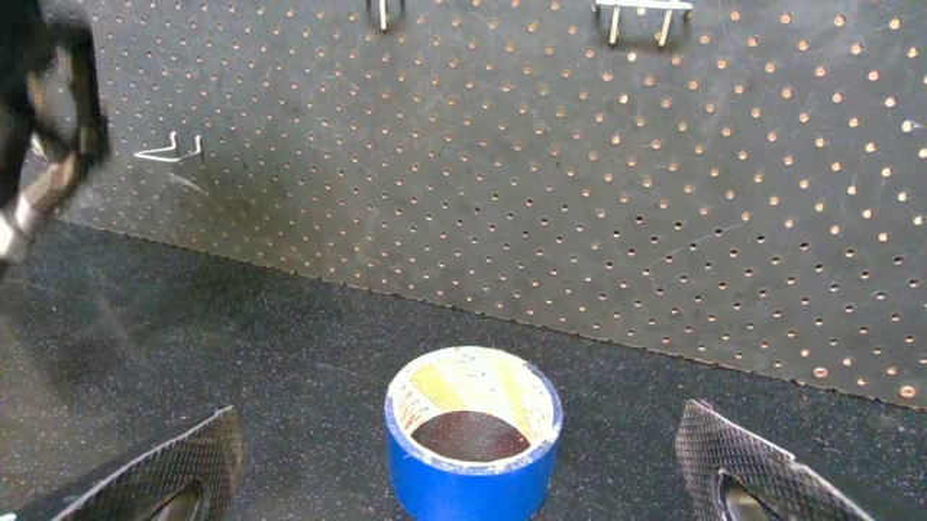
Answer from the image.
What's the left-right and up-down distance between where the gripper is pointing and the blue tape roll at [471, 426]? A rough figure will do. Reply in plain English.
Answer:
0 cm to the right and 16 cm down, then it's aligned.
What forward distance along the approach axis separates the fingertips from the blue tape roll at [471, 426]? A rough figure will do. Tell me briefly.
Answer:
Estimated 14 cm.
